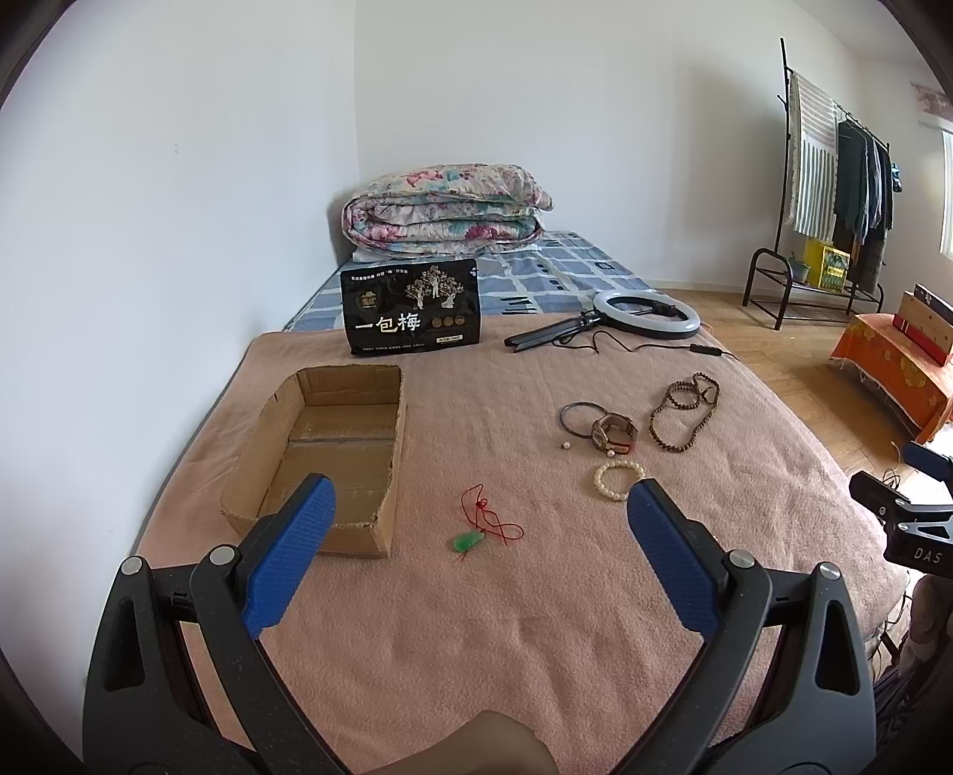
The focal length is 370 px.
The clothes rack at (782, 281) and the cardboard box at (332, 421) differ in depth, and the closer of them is the cardboard box.
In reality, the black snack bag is 0.152 metres wide.
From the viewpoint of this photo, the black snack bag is 0.611 metres away.
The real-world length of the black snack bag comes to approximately 0.237 metres.
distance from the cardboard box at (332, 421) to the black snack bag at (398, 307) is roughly 0.233 metres
